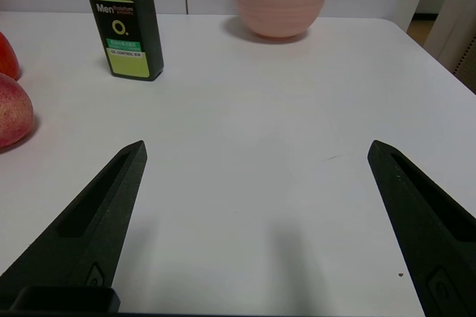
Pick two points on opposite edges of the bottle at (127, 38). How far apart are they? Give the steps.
True size ≈ 6.9 cm
Opposite edges: (102, 43), (159, 34)
Size in pixels = √((159 − 102)² + (43 − 34)²) = 58 px
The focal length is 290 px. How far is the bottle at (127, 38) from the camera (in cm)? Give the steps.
Depth = focal length × true size / size in pixels = 290 × 6.9 / 58 = 34.5 cm
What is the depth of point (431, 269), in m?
0.076
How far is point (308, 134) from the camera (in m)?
0.289
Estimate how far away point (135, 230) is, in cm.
20.9
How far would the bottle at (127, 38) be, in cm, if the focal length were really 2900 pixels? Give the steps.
Depth = focal length × true size / size in pixels = 2900 × 6.9 / 58 = 345.0 cm
